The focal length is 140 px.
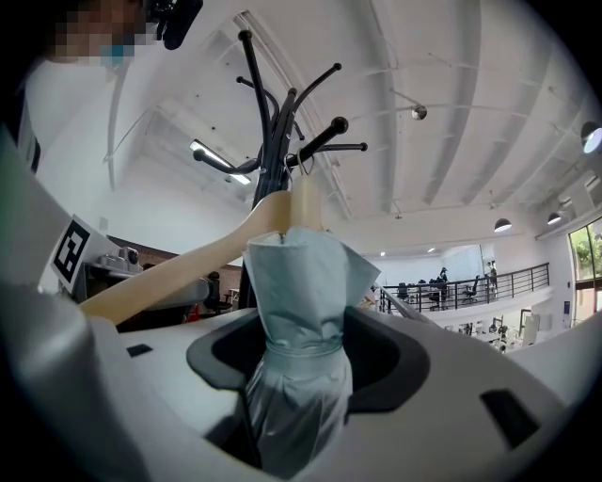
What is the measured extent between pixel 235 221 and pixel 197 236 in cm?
117.8

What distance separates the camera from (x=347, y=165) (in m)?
2.77

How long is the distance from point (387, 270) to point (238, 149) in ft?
18.52

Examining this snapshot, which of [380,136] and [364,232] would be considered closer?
[380,136]

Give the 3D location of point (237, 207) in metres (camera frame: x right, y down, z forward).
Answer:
(-1.940, -0.965, 3.896)

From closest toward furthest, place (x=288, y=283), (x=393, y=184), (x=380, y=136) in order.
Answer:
(x=288, y=283) → (x=380, y=136) → (x=393, y=184)

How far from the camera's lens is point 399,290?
4222 mm

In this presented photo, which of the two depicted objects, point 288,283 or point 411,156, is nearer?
point 288,283

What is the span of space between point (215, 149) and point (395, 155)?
337.3 centimetres

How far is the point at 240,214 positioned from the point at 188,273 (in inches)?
171.80

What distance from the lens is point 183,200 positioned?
2616 mm

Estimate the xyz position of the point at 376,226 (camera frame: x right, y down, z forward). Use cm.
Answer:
(240.7, -46.4, 438.3)

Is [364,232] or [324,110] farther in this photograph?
[364,232]

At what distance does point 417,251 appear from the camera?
4057 mm

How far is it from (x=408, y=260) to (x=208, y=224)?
243.90 inches

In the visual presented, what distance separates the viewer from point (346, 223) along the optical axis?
15.961 ft

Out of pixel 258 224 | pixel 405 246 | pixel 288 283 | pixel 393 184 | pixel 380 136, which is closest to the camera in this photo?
pixel 288 283

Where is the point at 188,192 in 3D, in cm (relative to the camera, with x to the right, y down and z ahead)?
(-268.4, -112.0, 269.9)

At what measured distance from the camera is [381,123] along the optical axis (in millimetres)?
1857

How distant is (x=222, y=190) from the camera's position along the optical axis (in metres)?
3.23

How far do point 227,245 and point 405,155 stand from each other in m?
3.62

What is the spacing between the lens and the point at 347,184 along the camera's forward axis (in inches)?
129.35

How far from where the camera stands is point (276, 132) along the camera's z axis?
220mm
